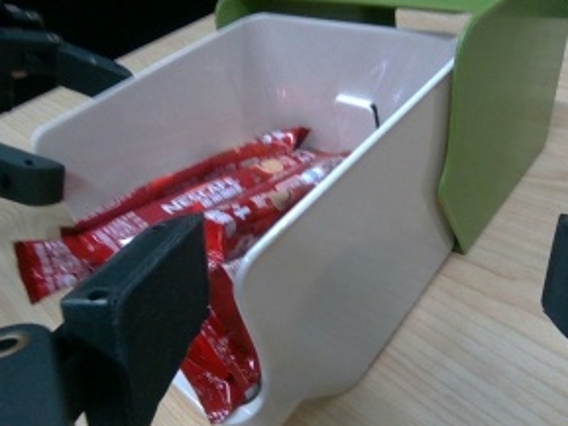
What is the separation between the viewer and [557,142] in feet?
0.902

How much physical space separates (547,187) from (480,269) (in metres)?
0.081

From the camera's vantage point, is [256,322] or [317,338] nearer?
[256,322]

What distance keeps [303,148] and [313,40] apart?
7.2 centimetres

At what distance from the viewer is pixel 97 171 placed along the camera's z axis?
8.07 inches

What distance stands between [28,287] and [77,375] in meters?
0.142

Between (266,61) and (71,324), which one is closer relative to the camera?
(71,324)

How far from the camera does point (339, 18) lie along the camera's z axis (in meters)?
0.205

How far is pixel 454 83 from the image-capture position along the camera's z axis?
0.483 ft

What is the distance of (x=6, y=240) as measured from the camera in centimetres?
34.2

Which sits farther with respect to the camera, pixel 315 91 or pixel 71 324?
pixel 315 91

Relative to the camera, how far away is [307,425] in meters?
0.182

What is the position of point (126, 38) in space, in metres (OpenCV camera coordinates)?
(-0.310, -0.350, 0.896)

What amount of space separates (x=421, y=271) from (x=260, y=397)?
10.0cm

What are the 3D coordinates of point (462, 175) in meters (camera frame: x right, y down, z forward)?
(0.079, -0.016, 0.180)

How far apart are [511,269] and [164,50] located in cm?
54.0

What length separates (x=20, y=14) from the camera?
0.831 feet

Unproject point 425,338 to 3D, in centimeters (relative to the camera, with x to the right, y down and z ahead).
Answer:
(6.8, 6.0, 19.6)

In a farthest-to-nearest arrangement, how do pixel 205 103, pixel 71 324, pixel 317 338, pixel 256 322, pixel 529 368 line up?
1. pixel 205 103
2. pixel 529 368
3. pixel 317 338
4. pixel 256 322
5. pixel 71 324

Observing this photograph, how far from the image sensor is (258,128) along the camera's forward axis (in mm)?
263

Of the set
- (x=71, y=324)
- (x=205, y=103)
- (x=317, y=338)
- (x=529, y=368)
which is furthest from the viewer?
(x=205, y=103)

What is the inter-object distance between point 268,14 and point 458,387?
0.205m

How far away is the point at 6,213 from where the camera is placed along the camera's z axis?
1.219 ft
